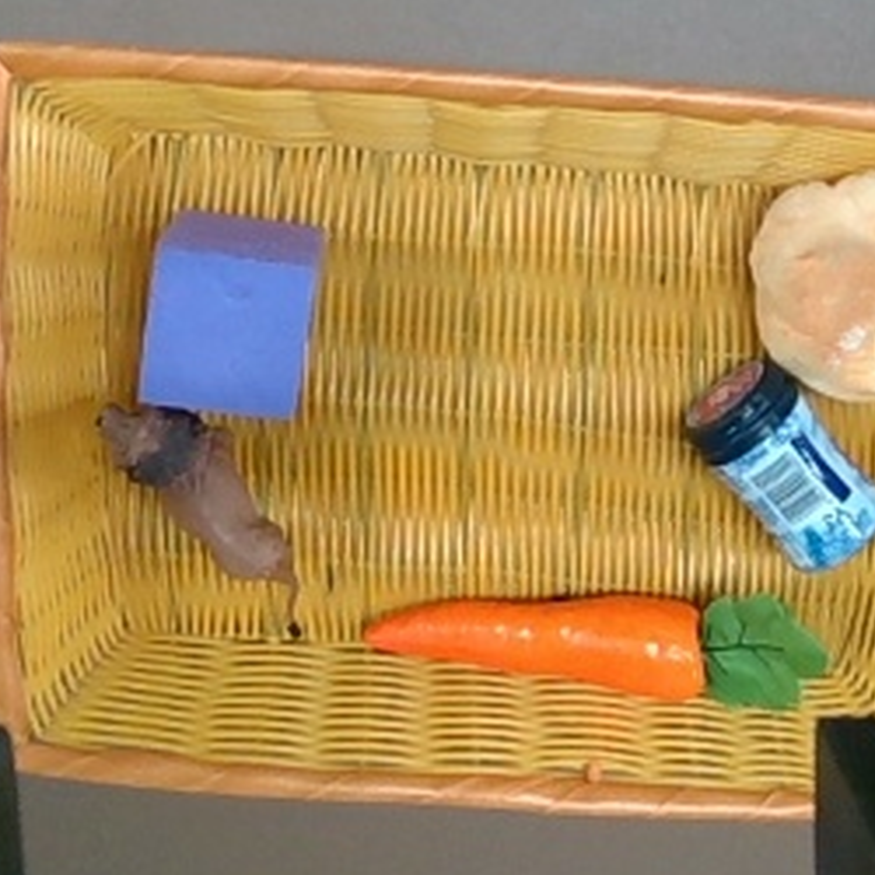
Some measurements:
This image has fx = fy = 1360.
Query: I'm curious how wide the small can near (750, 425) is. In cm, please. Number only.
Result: 4.2
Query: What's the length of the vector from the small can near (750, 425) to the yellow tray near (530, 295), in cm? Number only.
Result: 10.5
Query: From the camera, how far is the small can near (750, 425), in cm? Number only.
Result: 53.5
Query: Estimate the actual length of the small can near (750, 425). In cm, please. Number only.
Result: 8.7
